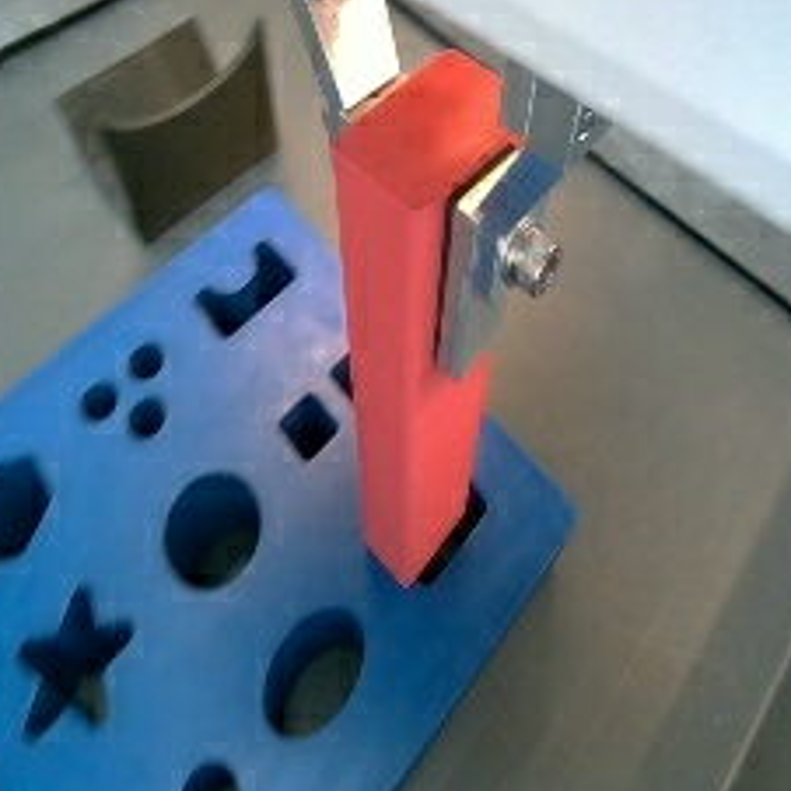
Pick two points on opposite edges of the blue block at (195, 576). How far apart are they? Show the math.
Actual size ≈ 22.6 cm
Endpoints: (19, 390), (394, 787)
Size in pixels = √((394 − 19)² + (787 − 390)²) = 546 px
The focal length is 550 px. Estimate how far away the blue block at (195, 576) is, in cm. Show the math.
Distance from the camera = focal length × actual size ÷ size in pixels = 550 × 22.6 ÷ 546 = 22.8 cm
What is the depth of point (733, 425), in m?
0.32
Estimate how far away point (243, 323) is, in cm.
31.3
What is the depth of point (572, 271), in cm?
37.1
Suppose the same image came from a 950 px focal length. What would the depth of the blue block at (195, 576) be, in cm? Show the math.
Distance from the camera = focal length × actual size ÷ size in pixels = 950 × 22.6 ÷ 546 = 39.3 cm
